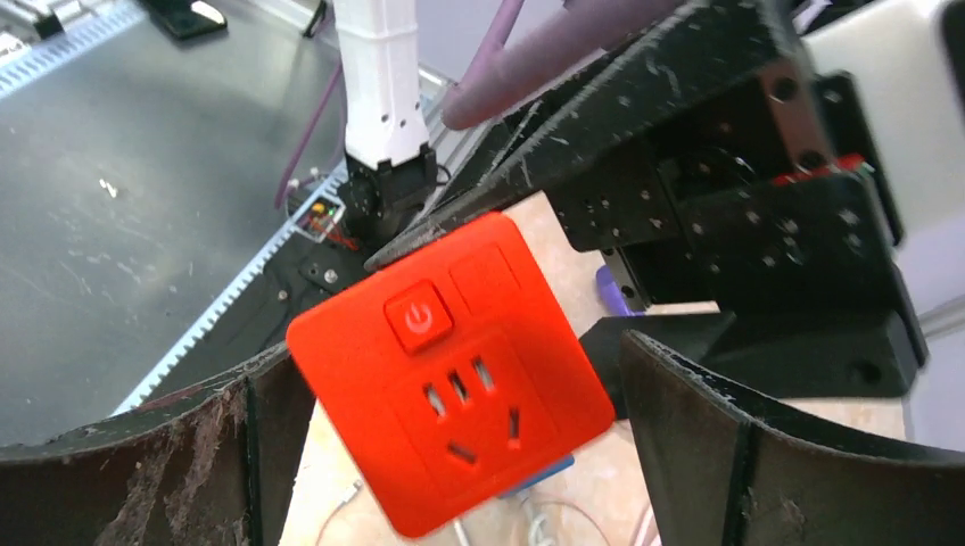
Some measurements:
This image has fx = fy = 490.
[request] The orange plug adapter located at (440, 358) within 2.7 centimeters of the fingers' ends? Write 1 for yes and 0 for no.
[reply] 0
